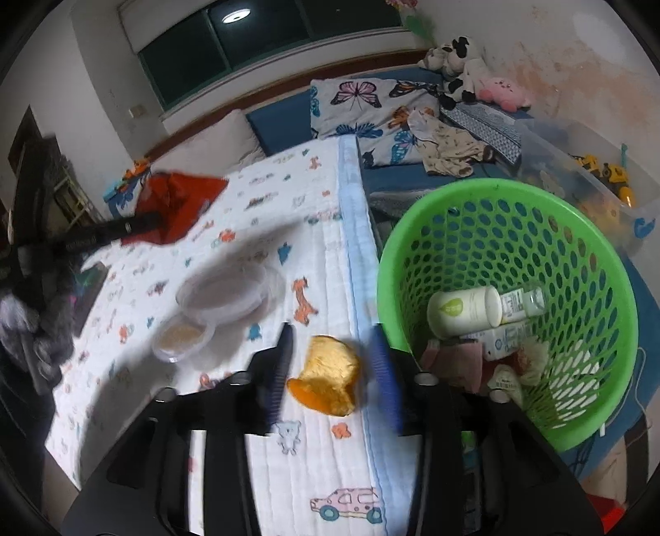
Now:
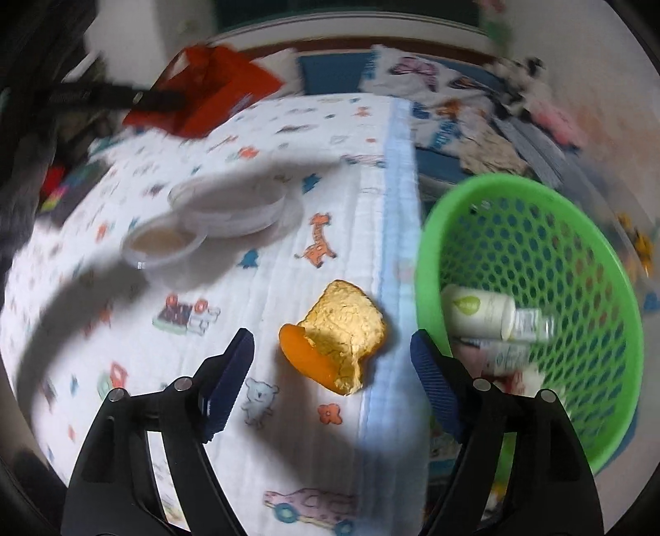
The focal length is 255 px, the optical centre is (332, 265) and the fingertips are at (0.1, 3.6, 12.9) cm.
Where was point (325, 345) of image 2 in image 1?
[321, 384]
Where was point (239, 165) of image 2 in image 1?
[223, 251]
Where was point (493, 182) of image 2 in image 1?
[437, 197]
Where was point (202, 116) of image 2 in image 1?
[178, 224]
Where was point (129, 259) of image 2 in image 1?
[159, 355]
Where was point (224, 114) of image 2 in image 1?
[194, 217]
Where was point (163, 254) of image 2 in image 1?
[187, 347]
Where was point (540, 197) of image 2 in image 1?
[485, 190]
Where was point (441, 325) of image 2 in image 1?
[405, 344]
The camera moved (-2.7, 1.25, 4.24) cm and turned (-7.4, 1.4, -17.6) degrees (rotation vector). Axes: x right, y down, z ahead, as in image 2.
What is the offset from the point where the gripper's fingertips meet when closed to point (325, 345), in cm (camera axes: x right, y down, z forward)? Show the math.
Match in image 1: (321, 384)
Lens distortion: too large to triangulate
Depth by eye: about 11.4 cm
Right of the camera = (x - centre x) * depth / focal length = (325 - 332) * 11.4 / 255 = -0.3 cm
Down from the camera = (y - centre y) * depth / focal length = (345 - 265) * 11.4 / 255 = 3.6 cm
Offset = (right, down, depth) - fingertips = (-0.3, 3.6, 11.4) - (0.1, 3.6, 12.9) = (-0.4, 0.0, -1.5) cm
Would closing now pinch that exact spot? yes
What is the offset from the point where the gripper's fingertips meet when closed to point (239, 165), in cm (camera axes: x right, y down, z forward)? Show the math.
Match in image 1: (223, 251)
Lens distortion: too large to triangulate
Depth by eye: about 26.7 cm
Right of the camera: about -10.9 cm
Down from the camera: about -11.7 cm
Offset = (right, down, depth) - fingertips = (-10.9, -11.7, 26.7) - (0.1, 3.6, 12.9) = (-11.0, -15.3, 13.8) cm
Would closing now pinch that exact spot? no
